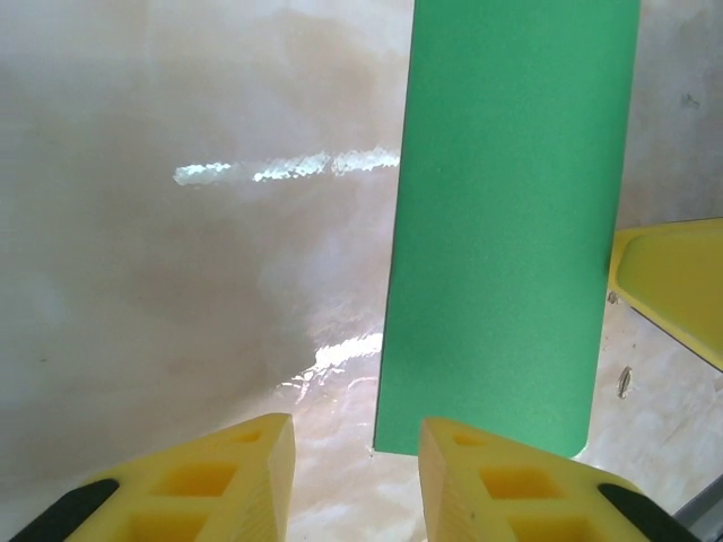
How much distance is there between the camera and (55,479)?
87 millimetres

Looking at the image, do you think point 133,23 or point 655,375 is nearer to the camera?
point 133,23

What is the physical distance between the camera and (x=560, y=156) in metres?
0.13

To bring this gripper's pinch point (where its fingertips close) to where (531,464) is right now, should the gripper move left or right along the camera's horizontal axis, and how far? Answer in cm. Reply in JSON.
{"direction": "right", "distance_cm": 2.8}

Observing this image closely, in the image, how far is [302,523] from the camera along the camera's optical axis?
0.393 feet

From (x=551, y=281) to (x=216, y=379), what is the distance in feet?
0.34

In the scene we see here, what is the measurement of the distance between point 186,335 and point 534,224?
0.10 metres

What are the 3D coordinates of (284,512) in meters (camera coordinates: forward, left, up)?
(0.086, 0.014, -0.046)

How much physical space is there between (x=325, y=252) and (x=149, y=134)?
44mm

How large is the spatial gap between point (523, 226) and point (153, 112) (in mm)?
100

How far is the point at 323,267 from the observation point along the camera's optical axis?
0.11 meters

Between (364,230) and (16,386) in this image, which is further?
(364,230)

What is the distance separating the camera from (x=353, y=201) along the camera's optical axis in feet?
0.35

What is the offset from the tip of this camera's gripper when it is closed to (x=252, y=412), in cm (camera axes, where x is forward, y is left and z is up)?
(1.2, 2.5, 0.2)

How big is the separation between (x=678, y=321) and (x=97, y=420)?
13.0 cm

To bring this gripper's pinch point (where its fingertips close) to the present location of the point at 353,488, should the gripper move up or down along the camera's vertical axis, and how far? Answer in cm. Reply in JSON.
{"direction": "down", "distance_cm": 2.7}

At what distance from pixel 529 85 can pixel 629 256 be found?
0.174ft

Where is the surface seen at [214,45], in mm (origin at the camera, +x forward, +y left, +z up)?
(85, 27, 44)

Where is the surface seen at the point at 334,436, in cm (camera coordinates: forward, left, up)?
(11.9, 0.5, -4.3)

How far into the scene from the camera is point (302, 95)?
0.312ft

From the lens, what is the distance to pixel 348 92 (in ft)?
0.33

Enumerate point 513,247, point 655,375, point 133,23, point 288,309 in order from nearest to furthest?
point 133,23 < point 288,309 < point 513,247 < point 655,375

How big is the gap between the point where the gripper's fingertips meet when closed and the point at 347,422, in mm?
27

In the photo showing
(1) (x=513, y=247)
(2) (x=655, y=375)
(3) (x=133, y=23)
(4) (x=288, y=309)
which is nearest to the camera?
(3) (x=133, y=23)

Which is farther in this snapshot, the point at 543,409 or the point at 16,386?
the point at 543,409

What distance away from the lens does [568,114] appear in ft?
0.43

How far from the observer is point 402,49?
0.10m
